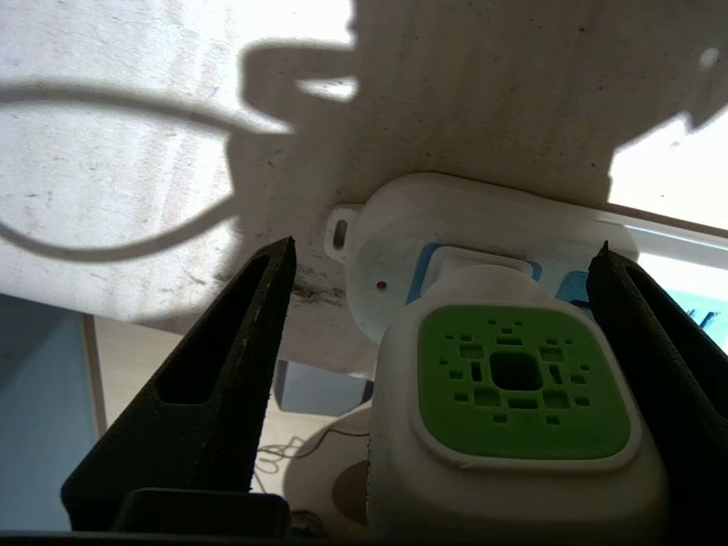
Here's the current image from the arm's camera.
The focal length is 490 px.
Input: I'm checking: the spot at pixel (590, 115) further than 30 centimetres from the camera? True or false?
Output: False.
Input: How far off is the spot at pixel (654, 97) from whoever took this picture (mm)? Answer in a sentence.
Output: The spot at pixel (654, 97) lies at roughly 157 millimetres from the camera.
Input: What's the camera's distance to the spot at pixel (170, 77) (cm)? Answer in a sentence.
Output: Measured from the camera, the spot at pixel (170, 77) is 16.0 centimetres away.
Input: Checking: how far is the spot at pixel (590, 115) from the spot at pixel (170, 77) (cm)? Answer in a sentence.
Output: From the spot at pixel (590, 115) to the spot at pixel (170, 77) it is 13.7 centimetres.
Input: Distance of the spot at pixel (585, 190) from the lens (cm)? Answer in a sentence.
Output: The spot at pixel (585, 190) has a depth from the camera of 17.5 centimetres.
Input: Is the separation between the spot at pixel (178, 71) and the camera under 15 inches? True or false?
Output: True.
